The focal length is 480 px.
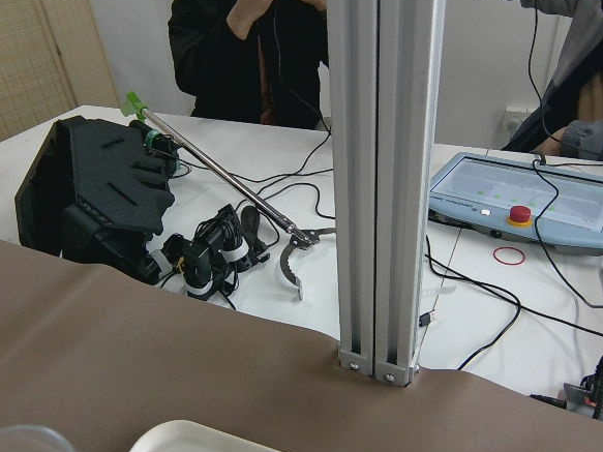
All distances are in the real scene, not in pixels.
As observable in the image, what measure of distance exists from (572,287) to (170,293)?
20.76 inches

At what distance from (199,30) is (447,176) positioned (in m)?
0.799

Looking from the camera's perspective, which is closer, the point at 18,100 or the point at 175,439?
the point at 175,439

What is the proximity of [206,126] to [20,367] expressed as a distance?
2.878 feet

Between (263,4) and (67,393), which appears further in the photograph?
(263,4)

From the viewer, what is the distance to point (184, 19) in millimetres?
1290

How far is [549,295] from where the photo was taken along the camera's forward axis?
2.110 ft

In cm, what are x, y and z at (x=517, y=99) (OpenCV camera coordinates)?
(94.0, -54.9, 208.1)

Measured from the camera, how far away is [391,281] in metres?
0.362

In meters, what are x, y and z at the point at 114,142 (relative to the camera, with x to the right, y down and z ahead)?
(-0.309, -0.139, 0.788)

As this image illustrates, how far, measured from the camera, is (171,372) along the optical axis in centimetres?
45.1

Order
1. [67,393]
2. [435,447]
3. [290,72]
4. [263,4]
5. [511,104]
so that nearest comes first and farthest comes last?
1. [435,447]
2. [67,393]
3. [263,4]
4. [290,72]
5. [511,104]

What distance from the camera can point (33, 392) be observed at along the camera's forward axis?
0.444 m

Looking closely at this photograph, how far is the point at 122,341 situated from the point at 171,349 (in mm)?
55

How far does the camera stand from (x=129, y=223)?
67.9 centimetres

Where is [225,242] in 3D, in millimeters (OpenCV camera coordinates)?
(-101, 22, 639)

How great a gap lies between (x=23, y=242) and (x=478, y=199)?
2.295 ft

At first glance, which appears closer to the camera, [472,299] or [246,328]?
[246,328]

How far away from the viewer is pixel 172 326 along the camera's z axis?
19.73 inches

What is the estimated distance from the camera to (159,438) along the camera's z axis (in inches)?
15.26

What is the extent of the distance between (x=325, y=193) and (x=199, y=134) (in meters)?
0.459

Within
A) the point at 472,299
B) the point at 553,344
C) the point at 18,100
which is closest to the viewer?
the point at 553,344

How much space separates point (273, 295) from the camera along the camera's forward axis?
68.7 cm
